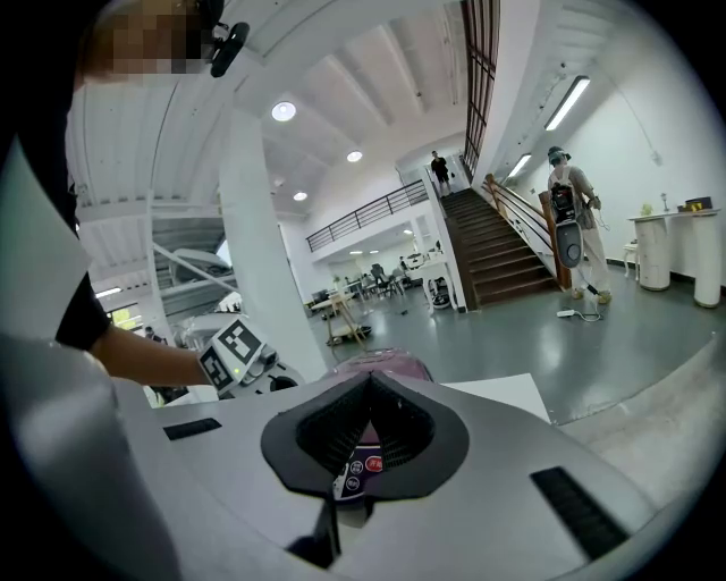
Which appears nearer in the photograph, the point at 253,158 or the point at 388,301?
the point at 253,158

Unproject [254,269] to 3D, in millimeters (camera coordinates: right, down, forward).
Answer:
(-610, -99, 791)

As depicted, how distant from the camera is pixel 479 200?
4.07m

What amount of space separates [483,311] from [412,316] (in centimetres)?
115.8

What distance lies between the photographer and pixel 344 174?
21.590ft

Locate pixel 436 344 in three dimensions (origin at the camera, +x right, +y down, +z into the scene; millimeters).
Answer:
(680, 591, 1699)

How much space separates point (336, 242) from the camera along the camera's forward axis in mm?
7111

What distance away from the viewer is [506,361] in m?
1.04

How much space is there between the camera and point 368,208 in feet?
21.71

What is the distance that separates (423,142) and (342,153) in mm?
3206

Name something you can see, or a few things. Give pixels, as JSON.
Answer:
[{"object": "cooker", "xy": [380, 367]}]

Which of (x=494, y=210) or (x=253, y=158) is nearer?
(x=253, y=158)

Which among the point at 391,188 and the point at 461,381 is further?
the point at 391,188

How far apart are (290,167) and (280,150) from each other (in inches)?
36.68

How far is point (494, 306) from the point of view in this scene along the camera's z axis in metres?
1.98

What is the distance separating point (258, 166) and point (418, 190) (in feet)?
20.59

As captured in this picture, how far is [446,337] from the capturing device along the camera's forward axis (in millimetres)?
1751

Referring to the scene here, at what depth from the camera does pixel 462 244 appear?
2.01 meters
